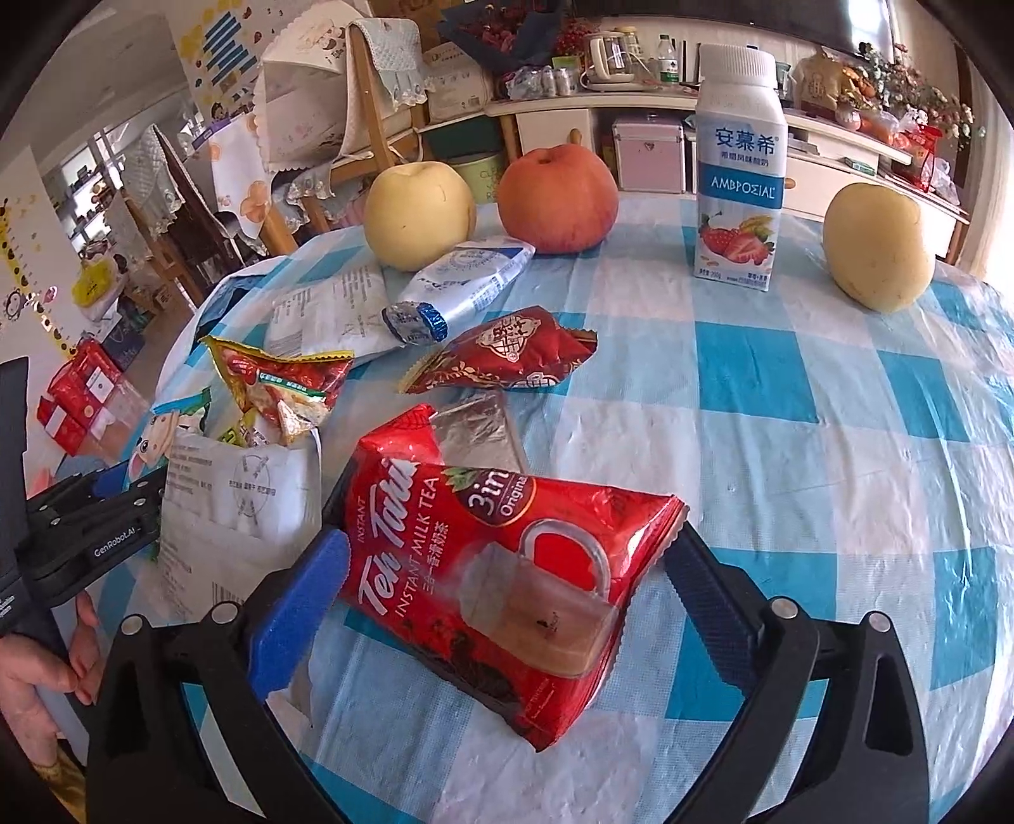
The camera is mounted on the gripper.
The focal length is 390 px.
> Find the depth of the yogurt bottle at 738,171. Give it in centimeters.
13.6 cm.
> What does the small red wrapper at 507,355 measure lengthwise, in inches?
2.7 in.
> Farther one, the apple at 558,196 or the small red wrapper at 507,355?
The apple.
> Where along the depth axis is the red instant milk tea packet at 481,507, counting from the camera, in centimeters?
9.3 cm.
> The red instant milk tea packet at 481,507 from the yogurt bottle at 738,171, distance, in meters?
0.188 m.
